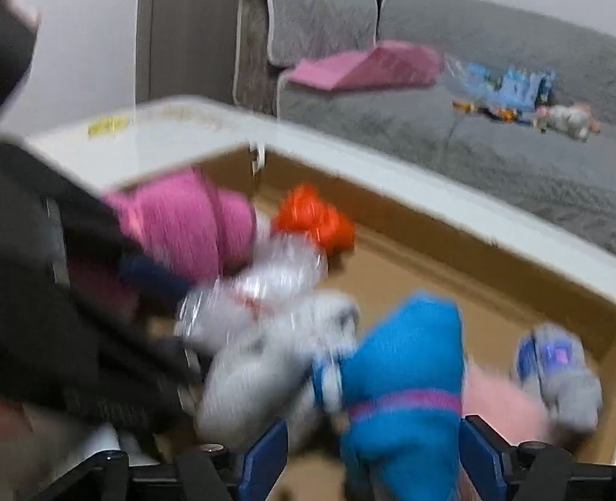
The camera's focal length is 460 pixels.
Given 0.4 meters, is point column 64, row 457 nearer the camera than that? yes
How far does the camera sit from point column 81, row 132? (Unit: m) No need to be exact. Approximately 0.60 meters.
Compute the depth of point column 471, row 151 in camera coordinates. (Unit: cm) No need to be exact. Close to 106 centimeters.
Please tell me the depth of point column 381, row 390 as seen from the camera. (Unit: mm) It's about 155 millimeters away.
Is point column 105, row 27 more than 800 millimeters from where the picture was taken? yes
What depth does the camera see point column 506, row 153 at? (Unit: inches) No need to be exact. Maybe 40 inches.
